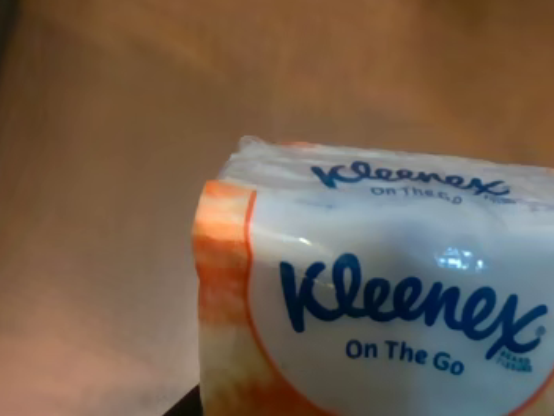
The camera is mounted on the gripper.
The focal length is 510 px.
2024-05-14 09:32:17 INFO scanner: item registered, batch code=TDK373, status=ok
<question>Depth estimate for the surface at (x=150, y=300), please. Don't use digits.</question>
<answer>thirty-two centimetres</answer>
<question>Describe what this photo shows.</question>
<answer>A plastic-wrapped Kleenex On The Go pack fills the lower right of the view. It is white and orange with dark blue lettering, and its wrapper catches some light. Behind it is a plain, blurry brown surface.</answer>
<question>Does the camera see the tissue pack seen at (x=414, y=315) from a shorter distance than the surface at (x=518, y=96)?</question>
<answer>yes</answer>
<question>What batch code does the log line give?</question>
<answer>TDK373</answer>
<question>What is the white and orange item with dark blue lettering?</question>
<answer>A pack of Kleenex tissues</answer>
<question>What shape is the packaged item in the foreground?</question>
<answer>It is a rectangular block with slightly rounded edges.</answer>
